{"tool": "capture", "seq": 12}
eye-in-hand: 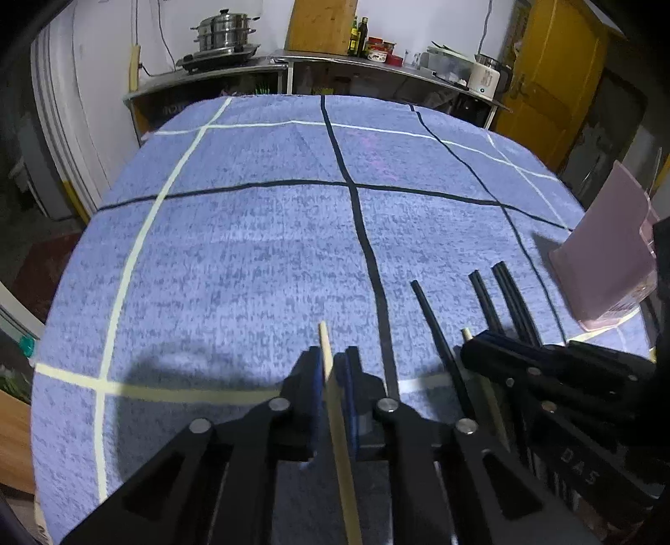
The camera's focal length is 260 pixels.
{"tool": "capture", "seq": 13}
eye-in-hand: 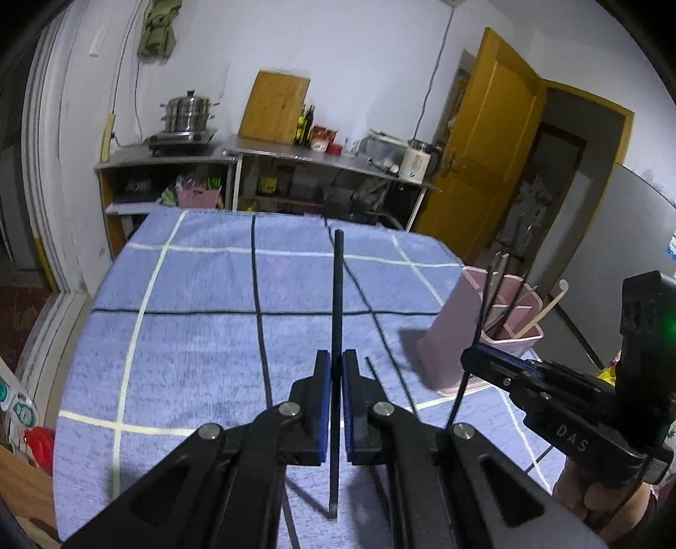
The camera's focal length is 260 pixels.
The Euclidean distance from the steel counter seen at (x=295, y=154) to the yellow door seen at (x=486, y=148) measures 1231 mm.
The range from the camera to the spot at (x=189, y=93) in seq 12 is 793 mm.
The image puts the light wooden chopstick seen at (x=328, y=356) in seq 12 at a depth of 125 mm.
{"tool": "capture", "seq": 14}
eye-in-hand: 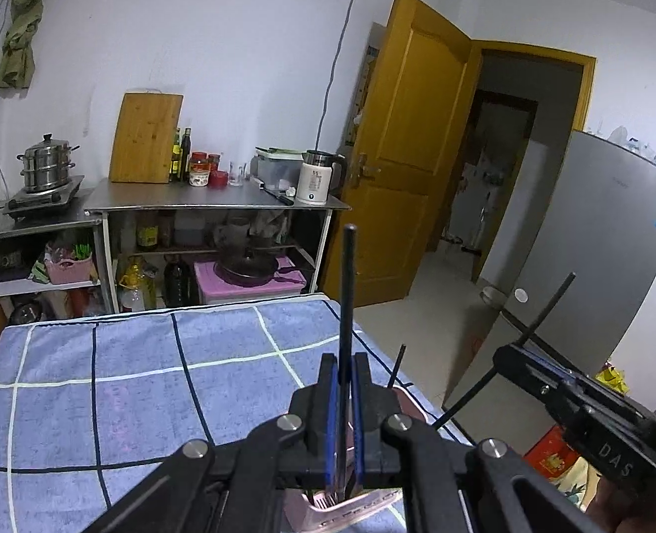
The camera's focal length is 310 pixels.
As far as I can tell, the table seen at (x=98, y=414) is 299 mm from the camera.
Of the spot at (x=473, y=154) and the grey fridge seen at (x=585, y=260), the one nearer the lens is the grey fridge seen at (x=585, y=260).
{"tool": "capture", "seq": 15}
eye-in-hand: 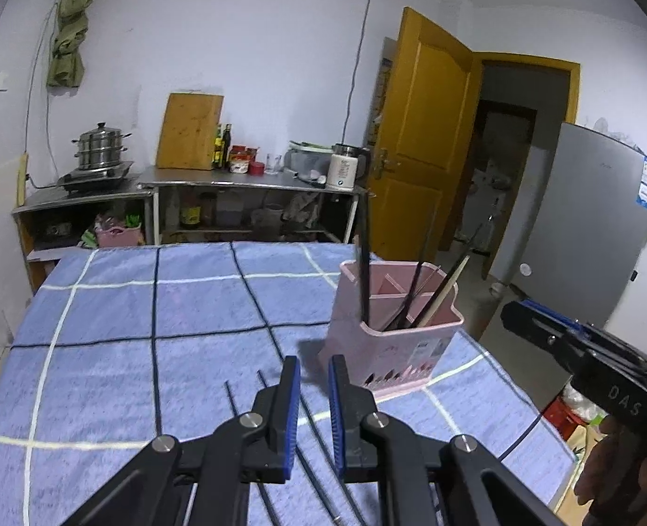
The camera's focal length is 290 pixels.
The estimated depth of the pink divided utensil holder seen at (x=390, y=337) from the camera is 272 mm.
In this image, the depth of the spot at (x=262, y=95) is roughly 1441 mm.
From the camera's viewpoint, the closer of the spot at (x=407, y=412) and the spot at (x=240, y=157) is the spot at (x=407, y=412).
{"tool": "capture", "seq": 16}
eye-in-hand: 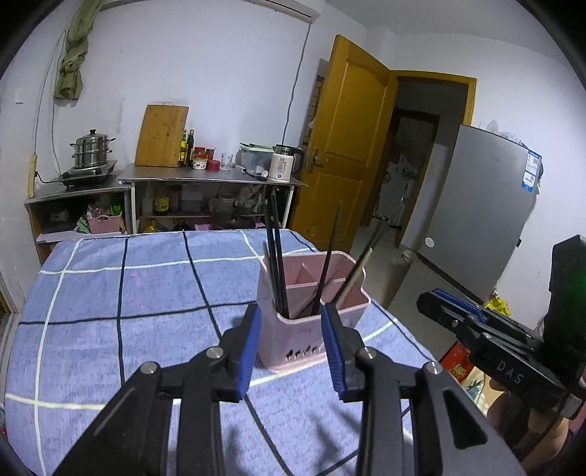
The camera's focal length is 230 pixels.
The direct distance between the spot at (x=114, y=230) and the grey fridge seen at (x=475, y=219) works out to 1850 mm.
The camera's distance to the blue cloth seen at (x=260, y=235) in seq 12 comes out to 163 mm.
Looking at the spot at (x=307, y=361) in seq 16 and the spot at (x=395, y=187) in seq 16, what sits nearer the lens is the spot at (x=307, y=361) in seq 16.
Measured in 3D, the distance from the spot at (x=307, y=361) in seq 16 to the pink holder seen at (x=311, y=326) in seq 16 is 89 mm.
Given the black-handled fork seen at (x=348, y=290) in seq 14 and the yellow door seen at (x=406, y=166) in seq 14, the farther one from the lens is the yellow door.
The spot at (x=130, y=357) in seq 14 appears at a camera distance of 409 mm.
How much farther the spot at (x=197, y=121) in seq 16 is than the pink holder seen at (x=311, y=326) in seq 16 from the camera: 1025 mm.
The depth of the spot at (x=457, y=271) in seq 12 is 169 mm.
